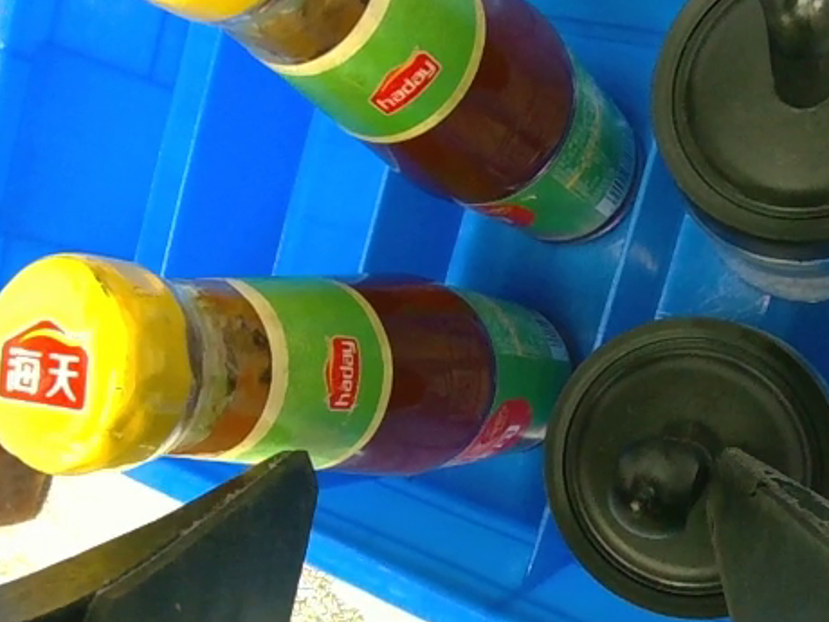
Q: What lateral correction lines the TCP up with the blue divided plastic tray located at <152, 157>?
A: left by 0.164 m
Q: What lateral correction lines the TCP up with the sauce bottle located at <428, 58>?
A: left by 0.015 m
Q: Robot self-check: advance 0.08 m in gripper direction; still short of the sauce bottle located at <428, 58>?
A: no
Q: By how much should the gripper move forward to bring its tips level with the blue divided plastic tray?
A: 0.220 m
